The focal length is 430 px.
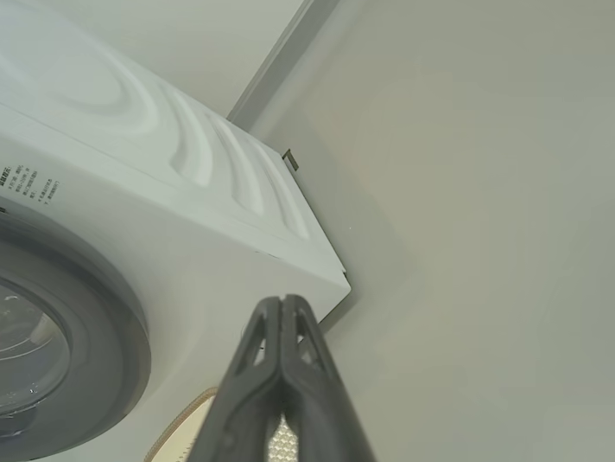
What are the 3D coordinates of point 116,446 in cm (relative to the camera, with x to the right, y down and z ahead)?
(-31.6, 35.7, 67.1)

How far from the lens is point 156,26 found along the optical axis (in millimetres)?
887

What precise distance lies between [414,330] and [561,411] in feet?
0.608

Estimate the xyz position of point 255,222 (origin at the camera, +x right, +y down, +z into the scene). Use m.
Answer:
(-0.067, -0.009, 0.544)

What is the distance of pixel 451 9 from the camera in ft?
2.383

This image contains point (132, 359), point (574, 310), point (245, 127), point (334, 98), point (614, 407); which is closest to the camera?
point (614, 407)

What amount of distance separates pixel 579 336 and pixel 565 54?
0.342 m

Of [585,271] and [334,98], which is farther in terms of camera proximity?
[334,98]

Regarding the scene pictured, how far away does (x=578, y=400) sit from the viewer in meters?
0.393

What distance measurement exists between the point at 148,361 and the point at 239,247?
0.613 ft

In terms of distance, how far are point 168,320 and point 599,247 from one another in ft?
1.586

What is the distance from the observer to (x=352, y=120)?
81.3 centimetres

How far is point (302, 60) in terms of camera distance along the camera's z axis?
1.056 m

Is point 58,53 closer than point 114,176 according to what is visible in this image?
No

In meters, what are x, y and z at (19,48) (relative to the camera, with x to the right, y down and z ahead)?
(-0.321, -0.203, 0.467)

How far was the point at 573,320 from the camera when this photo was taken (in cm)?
42.2

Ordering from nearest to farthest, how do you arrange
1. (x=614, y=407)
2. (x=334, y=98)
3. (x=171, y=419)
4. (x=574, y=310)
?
(x=614, y=407), (x=574, y=310), (x=171, y=419), (x=334, y=98)

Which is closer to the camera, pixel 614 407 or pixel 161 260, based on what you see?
pixel 614 407

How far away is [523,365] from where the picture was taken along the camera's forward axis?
1.437ft

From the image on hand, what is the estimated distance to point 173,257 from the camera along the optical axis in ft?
1.549

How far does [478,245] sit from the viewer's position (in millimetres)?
530

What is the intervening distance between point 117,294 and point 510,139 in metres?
0.499

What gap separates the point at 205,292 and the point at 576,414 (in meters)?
0.404
